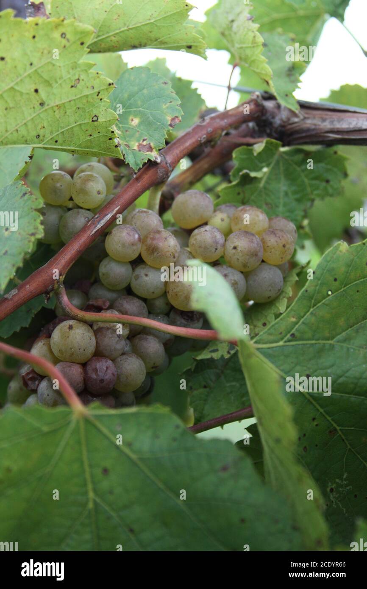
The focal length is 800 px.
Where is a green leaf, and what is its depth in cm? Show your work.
Position in the image: (282, 446)
Endpoints: (242, 340), (318, 549)
Span in the image = √((318 − 242)² + (549 − 340)²) = 222 px
Actual span ≈ 6.0 cm
Depth = focal length × actual span ÷ span in the image = 800 × 6.0 ÷ 222 = 21.6 cm
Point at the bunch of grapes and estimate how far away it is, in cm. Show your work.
Position in the image: (142, 285)
Endpoints: (7, 391), (255, 207)
Span in the image = √((255 − 7)² + (391 − 207)²) = 309 px
Actual span ≈ 10.5 cm
Depth = focal length × actual span ÷ span in the image = 800 × 10.5 ÷ 309 = 27.2 cm
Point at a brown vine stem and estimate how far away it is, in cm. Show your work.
Position in the image: (222, 420)
Endpoints: (190, 430), (252, 410)
Span in the image = √((252 − 190)² + (430 − 410)²) = 65 px
Actual span ≈ 2.2 cm
Depth = focal length × actual span ÷ span in the image = 800 × 2.2 ÷ 65 = 27.1 cm
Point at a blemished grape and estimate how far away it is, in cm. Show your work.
Position in the image: (73, 341)
Endpoints: (52, 333), (93, 351)
Span in the image = √((93 − 52)² + (351 − 333)²) = 45 px
Actual span ≈ 1.4 cm
Depth = focal length × actual span ÷ span in the image = 800 × 1.4 ÷ 45 = 24.9 cm
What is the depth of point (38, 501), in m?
0.220
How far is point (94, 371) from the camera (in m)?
0.250
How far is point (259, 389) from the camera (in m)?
0.225
